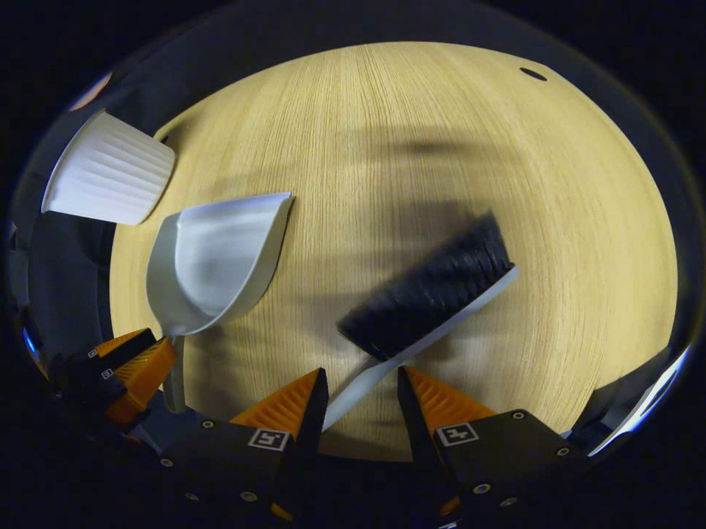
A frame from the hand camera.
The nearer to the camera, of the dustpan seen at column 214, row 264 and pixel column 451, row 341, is pixel column 451, row 341.
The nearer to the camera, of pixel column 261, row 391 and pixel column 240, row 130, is pixel column 261, row 391.
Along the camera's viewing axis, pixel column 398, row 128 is 185 millimeters out.
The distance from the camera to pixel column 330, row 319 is 183 millimeters.
